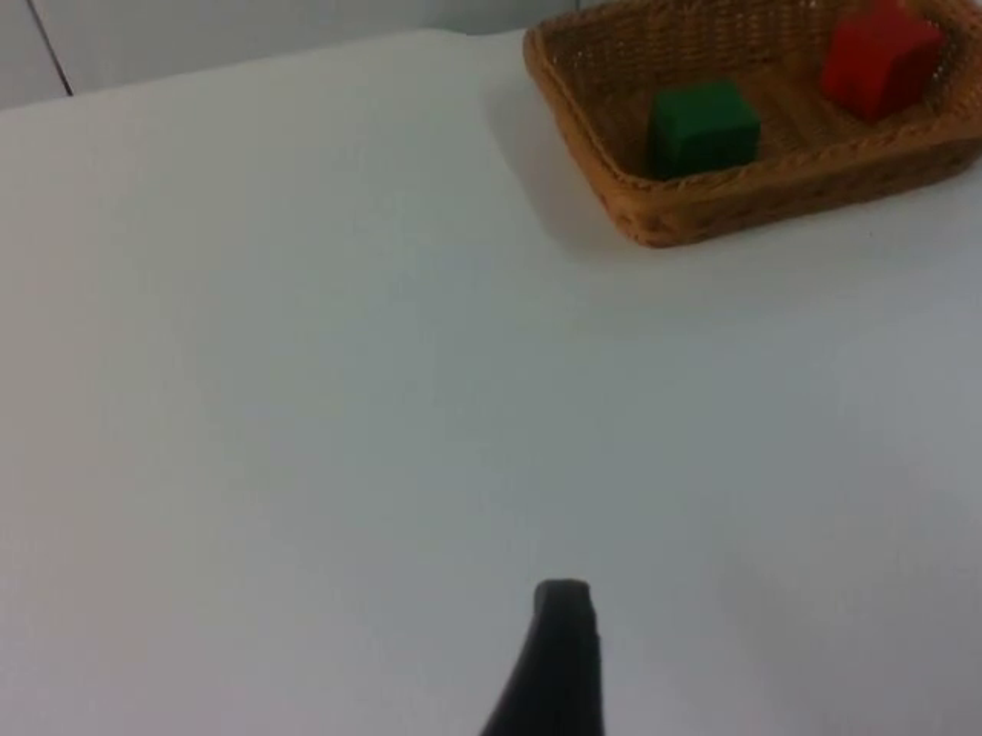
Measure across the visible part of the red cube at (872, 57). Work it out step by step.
Actual span ≈ 6.9 cm
Endpoints: (833, 38), (927, 84)
Apparent span = √((927 - 833)² + (84 - 38)²) = 105 px
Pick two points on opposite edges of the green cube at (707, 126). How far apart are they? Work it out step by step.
Actual span ≈ 6.7 cm
Endpoints: (648, 137), (758, 118)
Apparent span = √((758 - 648)² + (137 - 118)²) = 112 px
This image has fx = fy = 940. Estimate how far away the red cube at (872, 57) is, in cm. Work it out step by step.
Depth = focal length × actual span / apparent span = 940 × 6.9 / 105 = 61.8 cm
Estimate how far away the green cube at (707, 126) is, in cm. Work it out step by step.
Depth = focal length × actual span / apparent span = 940 × 6.7 / 112 = 56.2 cm
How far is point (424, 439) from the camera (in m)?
0.487
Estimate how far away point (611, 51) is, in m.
0.637
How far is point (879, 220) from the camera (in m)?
0.585
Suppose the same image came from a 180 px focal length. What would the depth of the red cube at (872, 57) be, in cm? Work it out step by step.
Depth = focal length × actual span / apparent span = 180 × 6.9 / 105 = 11.8 cm
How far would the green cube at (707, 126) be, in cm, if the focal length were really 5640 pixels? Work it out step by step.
Depth = focal length × actual span / apparent span = 5640 × 6.7 / 112 = 337.4 cm
